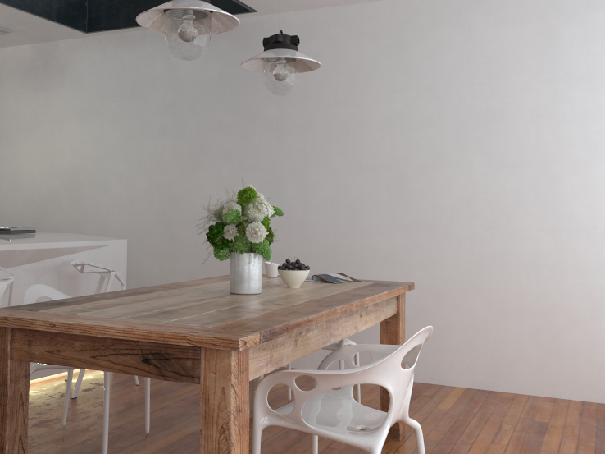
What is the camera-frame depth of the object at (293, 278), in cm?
324.5
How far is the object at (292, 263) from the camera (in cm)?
324.8
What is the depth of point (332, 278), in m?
3.592
